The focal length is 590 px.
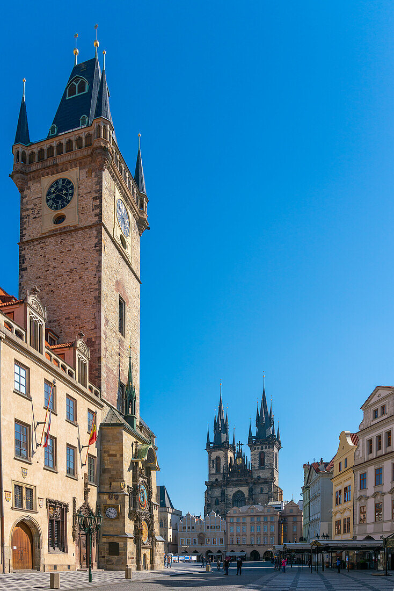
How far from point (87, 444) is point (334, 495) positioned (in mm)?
30500

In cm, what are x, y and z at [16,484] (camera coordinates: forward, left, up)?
(2195, 669, -702)

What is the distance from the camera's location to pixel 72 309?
117ft

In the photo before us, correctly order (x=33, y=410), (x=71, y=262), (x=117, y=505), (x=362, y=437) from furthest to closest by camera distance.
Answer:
(x=362, y=437) → (x=71, y=262) → (x=117, y=505) → (x=33, y=410)

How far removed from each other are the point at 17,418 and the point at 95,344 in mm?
11861

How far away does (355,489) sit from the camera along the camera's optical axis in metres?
44.2

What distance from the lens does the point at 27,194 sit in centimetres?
3959

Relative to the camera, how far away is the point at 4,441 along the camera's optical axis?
21.3 metres

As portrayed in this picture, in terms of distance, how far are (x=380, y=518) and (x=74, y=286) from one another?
24915 millimetres

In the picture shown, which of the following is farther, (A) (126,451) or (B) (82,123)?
(B) (82,123)

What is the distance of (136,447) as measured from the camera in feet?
113

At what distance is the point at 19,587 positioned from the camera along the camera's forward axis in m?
17.9

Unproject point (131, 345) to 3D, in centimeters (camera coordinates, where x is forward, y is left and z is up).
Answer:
(4119, 454, -346)

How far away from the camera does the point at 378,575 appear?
32.1 m

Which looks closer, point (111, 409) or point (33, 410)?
point (33, 410)

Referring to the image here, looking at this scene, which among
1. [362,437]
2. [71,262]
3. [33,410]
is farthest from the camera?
[362,437]

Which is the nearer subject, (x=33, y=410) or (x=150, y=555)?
(x=33, y=410)

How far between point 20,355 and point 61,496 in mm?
6925

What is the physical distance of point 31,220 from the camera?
3891cm

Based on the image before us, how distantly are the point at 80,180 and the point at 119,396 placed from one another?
14.0 meters

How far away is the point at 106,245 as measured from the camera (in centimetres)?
3716

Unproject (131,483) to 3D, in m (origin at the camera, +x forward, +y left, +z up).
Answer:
(32.78, 3.64, -10.40)

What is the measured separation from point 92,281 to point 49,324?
3.79m
